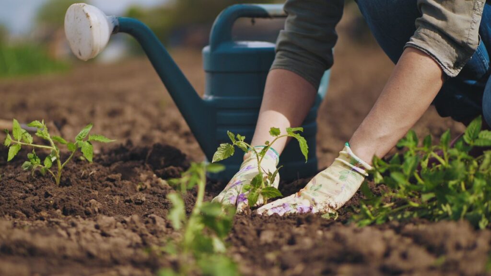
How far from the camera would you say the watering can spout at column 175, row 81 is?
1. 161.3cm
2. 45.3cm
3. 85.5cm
1. 161.3cm
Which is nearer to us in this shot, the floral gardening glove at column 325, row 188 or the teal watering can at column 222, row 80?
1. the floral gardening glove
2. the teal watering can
1. the floral gardening glove
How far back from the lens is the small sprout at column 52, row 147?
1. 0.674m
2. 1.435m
2. 1.435m
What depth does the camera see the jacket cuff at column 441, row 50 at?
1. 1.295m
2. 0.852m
1. 1.295m
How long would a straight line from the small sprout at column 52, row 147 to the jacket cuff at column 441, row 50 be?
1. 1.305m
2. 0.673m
2. 0.673m
